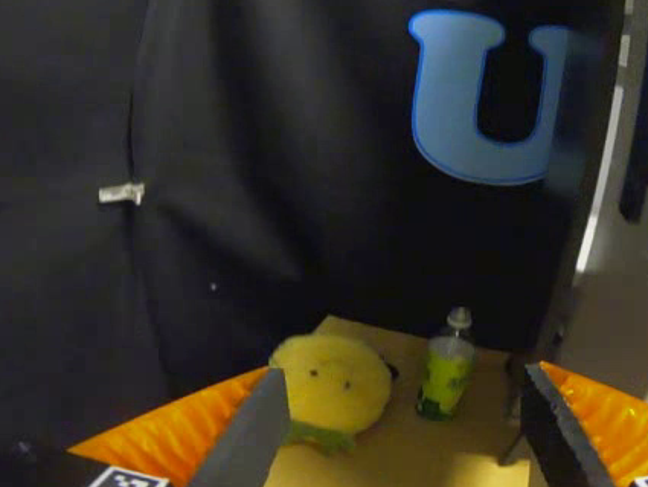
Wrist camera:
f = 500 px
Input: Work out whether pixel x=215, y=34 or pixel x=48, y=16 is the more distant one.
Output: Pixel x=215, y=34.
Input: What's the z-distance of pixel x=124, y=81 from the camera? Roughly is fine.
Output: Roughly 747 mm.
Input: Need to know if pixel x=139, y=240 is further from the camera than pixel x=384, y=254.
Output: Yes.
Input: Could you tell me how far apart pixel x=215, y=34 and pixel x=139, y=240 really are? Roughly is fine.
Output: Roughly 462 mm.
Input: What's the distance to pixel x=394, y=241 from the camera position? Roughly is fine.
Output: Roughly 754 mm.
Input: So how far is pixel x=48, y=16 from pixel x=394, y=241? Roughly is fine.
Output: Roughly 664 mm.
Input: depth of pixel x=275, y=31
Roughly is fine.
Output: Roughly 673 mm.
Input: How far apart, point to point, are pixel x=275, y=31 and pixel x=124, y=81? Roughly is fine.
Output: Roughly 289 mm.
